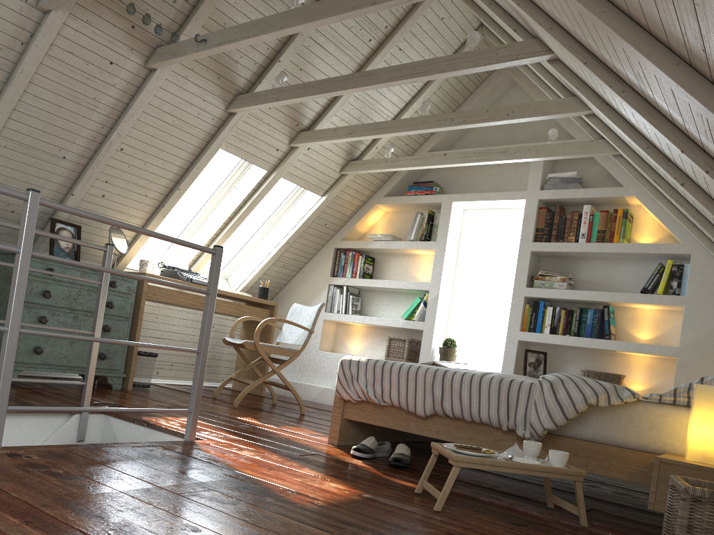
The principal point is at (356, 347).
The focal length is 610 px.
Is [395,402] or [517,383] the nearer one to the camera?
[517,383]

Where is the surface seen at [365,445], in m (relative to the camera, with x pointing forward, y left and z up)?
(2.78, -0.04, -0.45)

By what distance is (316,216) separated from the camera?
5.19 m

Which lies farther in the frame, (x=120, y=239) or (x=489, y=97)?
(x=489, y=97)

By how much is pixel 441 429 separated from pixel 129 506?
59.9 inches

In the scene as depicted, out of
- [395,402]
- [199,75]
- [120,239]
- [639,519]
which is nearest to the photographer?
[639,519]

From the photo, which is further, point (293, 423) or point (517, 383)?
point (293, 423)

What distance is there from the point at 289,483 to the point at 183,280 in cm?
281

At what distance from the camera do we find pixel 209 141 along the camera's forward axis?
159 inches

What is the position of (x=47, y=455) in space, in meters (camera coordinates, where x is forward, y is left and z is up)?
(1.92, 0.97, -0.34)

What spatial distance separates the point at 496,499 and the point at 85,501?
4.65ft

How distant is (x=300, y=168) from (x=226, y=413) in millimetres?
2035

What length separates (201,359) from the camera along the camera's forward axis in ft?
8.33

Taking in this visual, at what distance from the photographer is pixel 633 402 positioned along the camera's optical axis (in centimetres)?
228

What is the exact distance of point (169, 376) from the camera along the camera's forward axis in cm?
506

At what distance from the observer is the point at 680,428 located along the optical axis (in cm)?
217

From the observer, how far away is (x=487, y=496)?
230 centimetres

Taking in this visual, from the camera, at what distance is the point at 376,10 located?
8.29ft

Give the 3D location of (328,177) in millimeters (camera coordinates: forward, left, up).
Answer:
(4859, 224, 1347)

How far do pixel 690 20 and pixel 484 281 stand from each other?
157 inches

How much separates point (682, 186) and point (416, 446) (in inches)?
72.4

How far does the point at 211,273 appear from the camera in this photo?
8.37 ft

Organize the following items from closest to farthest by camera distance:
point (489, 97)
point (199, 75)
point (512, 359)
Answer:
point (199, 75)
point (512, 359)
point (489, 97)
